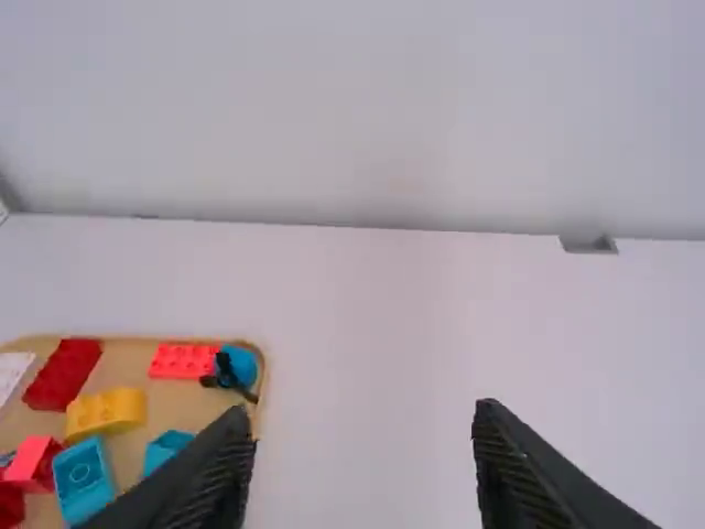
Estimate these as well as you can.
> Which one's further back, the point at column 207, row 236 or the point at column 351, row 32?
The point at column 207, row 236
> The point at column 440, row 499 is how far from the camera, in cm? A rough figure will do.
33 cm
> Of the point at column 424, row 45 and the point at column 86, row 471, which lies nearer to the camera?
The point at column 86, row 471
